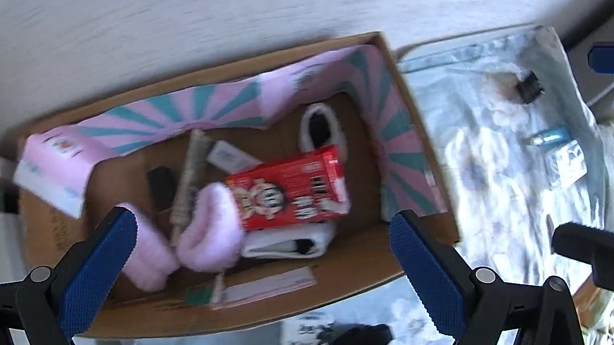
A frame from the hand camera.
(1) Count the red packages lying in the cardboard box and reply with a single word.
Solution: One
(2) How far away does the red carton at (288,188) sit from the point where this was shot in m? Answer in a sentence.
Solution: Its depth is about 0.242m.
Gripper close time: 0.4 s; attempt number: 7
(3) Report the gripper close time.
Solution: 0.4 s
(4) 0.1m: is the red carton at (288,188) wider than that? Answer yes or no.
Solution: no
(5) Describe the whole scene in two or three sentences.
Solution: An open cardboard box holds a red packet, fuzzy pink items, some white and black objects and a strip of pink and teal patterned material. To its right, a pale blue and white patterned cloth has a few small items on it. Black gripper parts with blue pads reach in from the bottom and right edges.
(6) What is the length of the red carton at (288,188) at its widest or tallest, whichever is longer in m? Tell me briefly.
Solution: Approximately 0.094m.
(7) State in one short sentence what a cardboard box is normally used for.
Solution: It is used for storing or carrying things.
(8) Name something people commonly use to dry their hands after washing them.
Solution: A towel
